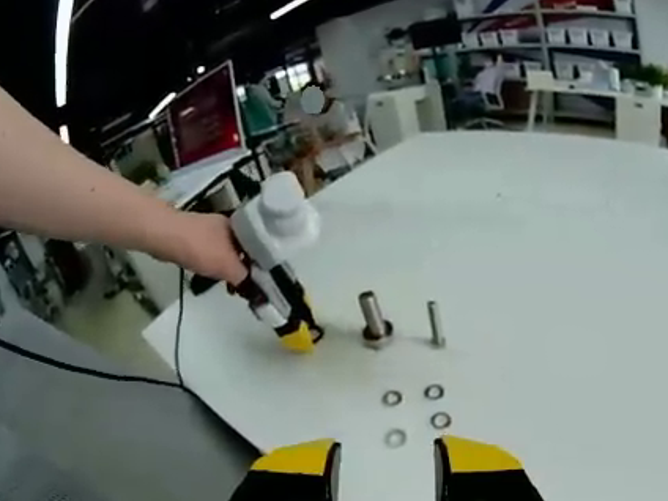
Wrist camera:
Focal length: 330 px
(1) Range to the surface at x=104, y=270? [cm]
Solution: 347.6 centimeters.
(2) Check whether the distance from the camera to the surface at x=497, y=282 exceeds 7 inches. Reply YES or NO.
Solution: YES.
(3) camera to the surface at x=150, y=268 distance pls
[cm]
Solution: 199.1 centimeters.
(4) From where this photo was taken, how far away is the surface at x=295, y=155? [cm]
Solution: 255.9 centimeters.
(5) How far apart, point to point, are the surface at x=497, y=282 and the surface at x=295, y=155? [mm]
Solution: 2369 millimeters.
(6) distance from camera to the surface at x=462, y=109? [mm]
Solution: 3972 millimeters.
